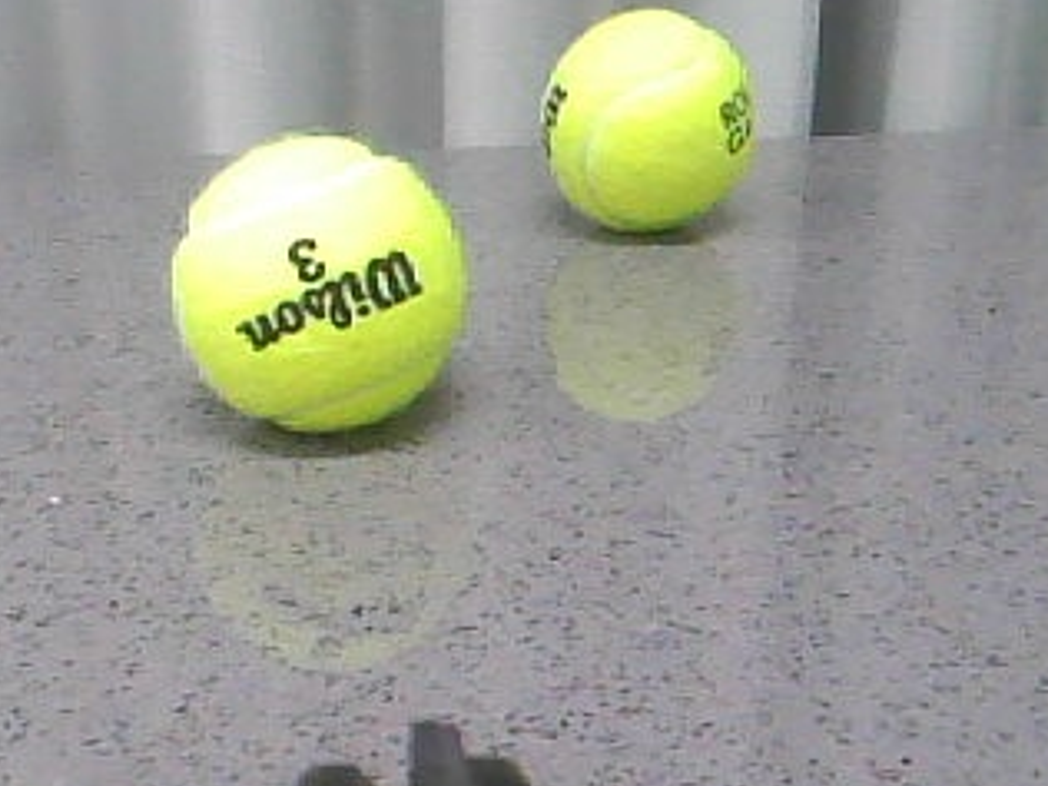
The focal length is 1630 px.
Measured across, the tennis ball located at (645, 117) comes to 0.062 meters.
Looking through the camera, the tennis ball located at (645, 117) is about 0.477 meters away.
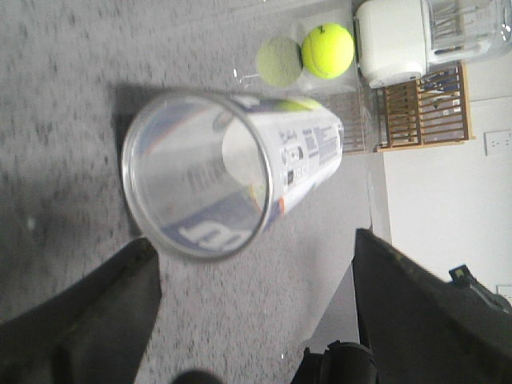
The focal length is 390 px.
Looking through the camera, the tennis ball located at (328, 47) is about 0.452 meters away.
